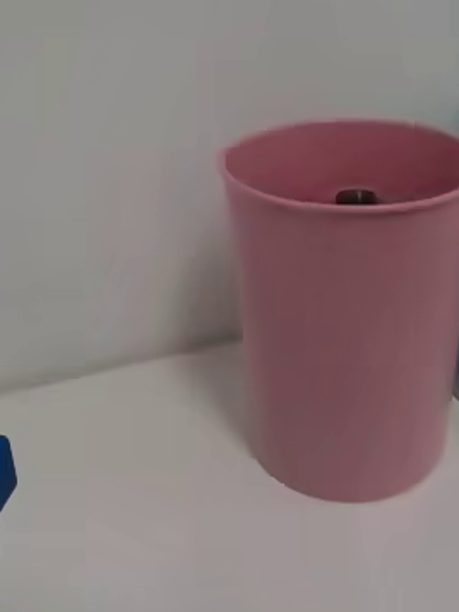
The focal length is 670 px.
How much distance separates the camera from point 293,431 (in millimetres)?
452

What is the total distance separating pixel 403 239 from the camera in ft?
1.192

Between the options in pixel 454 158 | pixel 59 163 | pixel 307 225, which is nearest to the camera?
pixel 307 225

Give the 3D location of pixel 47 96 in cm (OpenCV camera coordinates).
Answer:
(-13.4, -15.5, 49.6)

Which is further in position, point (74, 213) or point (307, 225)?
point (74, 213)

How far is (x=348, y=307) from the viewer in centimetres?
38.8

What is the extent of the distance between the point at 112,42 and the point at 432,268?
284mm

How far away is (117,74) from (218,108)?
8.2cm

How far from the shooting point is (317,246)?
0.370m

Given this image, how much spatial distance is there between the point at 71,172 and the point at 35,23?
11.3cm

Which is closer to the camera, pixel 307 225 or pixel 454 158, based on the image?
pixel 307 225

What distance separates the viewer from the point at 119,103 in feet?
1.671

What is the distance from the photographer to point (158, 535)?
1.542 feet

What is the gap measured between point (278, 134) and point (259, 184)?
0.038 meters

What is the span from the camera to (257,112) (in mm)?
535

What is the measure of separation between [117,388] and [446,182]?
1.116 ft

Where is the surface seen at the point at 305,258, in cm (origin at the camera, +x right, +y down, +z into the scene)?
(4.3, -2.7, 37.7)

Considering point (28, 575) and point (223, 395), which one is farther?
point (223, 395)

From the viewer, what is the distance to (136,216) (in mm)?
561

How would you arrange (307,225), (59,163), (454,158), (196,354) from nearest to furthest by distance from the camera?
(307,225), (454,158), (59,163), (196,354)

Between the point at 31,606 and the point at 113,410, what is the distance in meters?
0.191

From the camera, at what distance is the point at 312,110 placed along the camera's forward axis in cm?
54.4

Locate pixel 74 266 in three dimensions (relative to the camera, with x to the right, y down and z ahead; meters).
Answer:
(-0.129, -0.034, 0.571)
